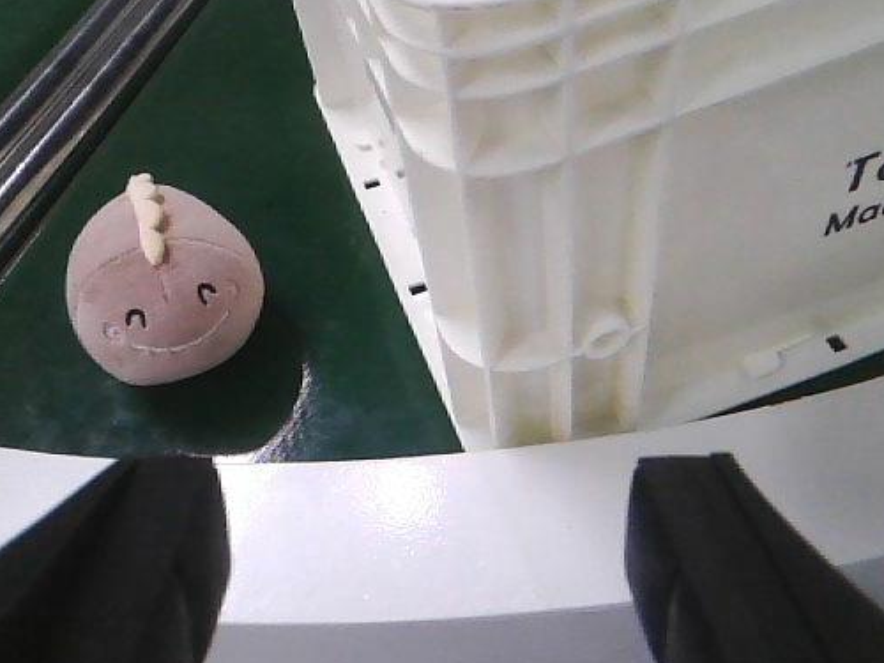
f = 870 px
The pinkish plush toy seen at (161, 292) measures 3.3 inches across.
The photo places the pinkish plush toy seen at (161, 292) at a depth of 14.0 inches.
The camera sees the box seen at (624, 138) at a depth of 9.0 inches.
